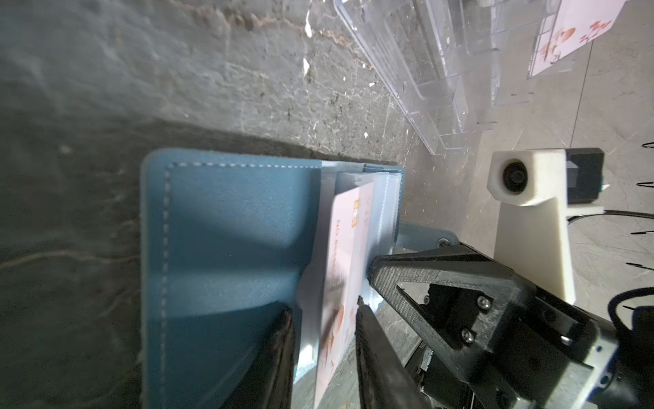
**Question:** Is point column 301, row 15 less than 4 centimeters out from the lens? Answer yes or no.
**Answer:** no

**Question:** how far point column 252, row 107 from point column 301, row 15
**Answer:** 3.8 centimeters

**Question:** How far is point column 325, row 197 from where the picture was taken?
**Answer:** 9.9 centimeters

**Question:** What distance separates point column 252, row 107 from the camera?
**Answer:** 7.4 centimeters

